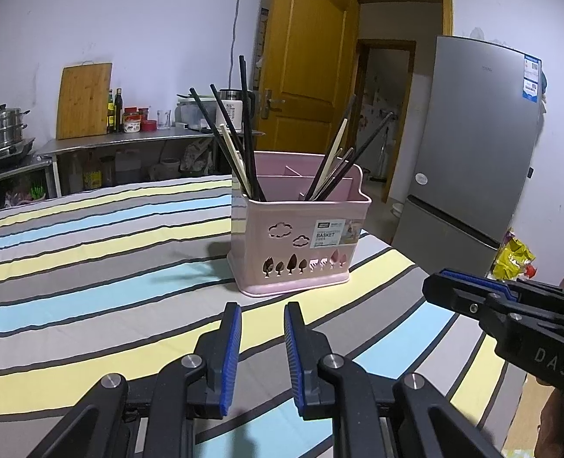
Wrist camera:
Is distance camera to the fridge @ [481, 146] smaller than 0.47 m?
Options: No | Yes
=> No
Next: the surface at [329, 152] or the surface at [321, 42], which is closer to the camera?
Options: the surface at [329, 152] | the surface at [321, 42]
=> the surface at [329, 152]
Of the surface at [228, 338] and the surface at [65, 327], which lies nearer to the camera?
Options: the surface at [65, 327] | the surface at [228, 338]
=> the surface at [228, 338]
